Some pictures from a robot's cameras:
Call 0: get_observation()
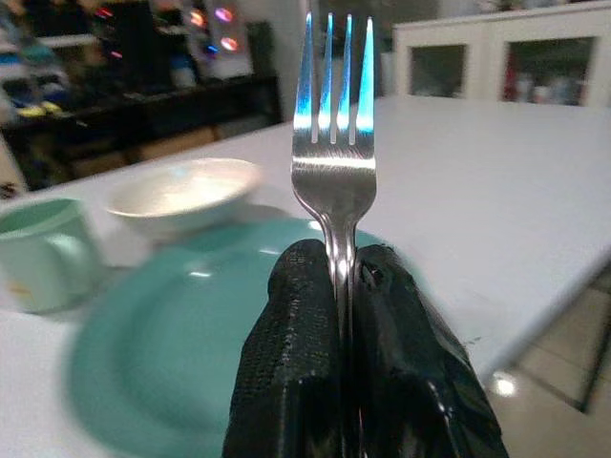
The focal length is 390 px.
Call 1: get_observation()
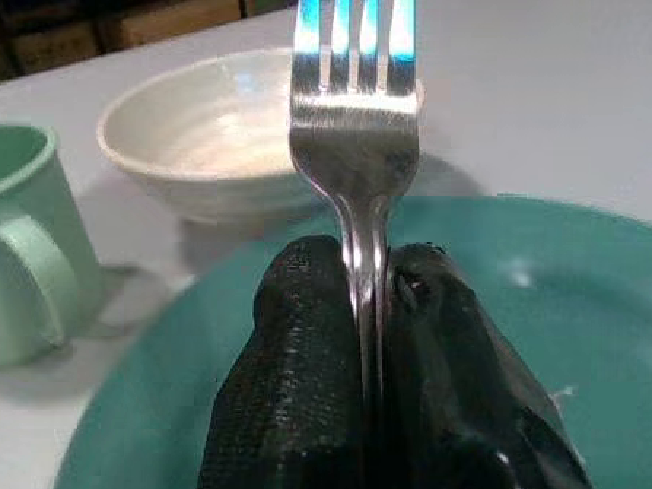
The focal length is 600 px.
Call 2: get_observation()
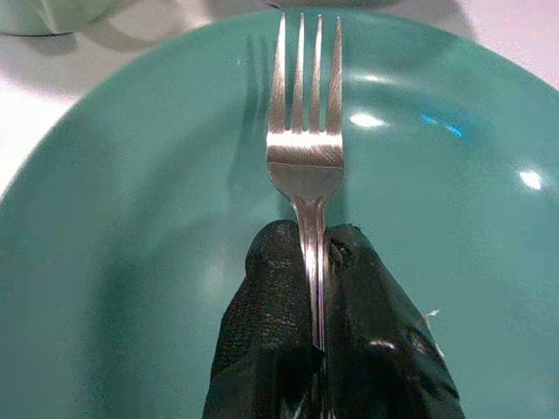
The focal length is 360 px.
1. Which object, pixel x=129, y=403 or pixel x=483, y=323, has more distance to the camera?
Pixel x=483, y=323
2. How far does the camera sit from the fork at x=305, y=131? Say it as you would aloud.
Eleven centimetres
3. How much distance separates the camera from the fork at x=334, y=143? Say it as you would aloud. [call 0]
Twelve centimetres
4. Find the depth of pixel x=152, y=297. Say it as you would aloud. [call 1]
Twenty-seven centimetres
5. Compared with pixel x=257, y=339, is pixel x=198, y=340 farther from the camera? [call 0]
Yep
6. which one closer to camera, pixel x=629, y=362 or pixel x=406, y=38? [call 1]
Pixel x=406, y=38
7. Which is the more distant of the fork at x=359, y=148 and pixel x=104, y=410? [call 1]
Pixel x=104, y=410
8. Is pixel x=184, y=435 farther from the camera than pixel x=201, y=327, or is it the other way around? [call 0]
Pixel x=201, y=327
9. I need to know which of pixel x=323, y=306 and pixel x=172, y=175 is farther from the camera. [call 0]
Pixel x=172, y=175
